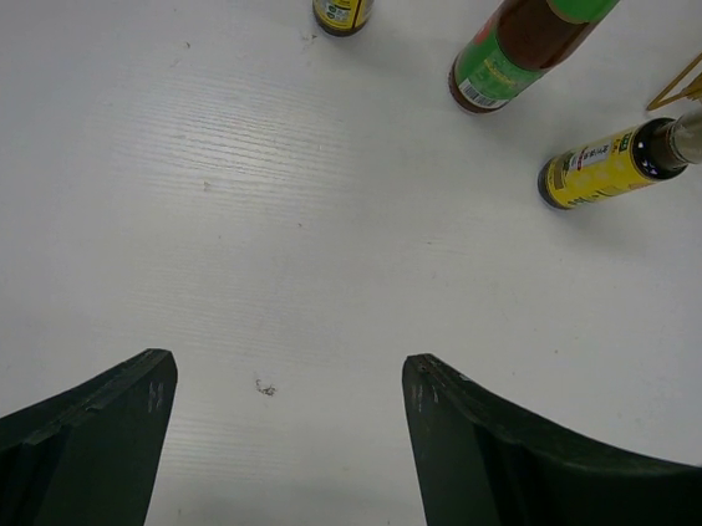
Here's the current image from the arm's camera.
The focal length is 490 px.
Q1. Still short of the small bottle at <640, 156> after the jaws advance 10 cm straight ahead? (yes/no)
A1. Yes

Q2. From the jaws, how far left or right is the small bottle at <640, 156>? A rough figure will do.
A2. Right by 20 cm

Q3. Is the gripper currently to the right of the tall bottle at <529, 36>, so that it must move left? (yes/no)
A3. No

Q4. Along the gripper's pointing direction, how far is the fingertip plane from the tall bottle at <529, 36>? A rough figure will do.
A4. 21 cm

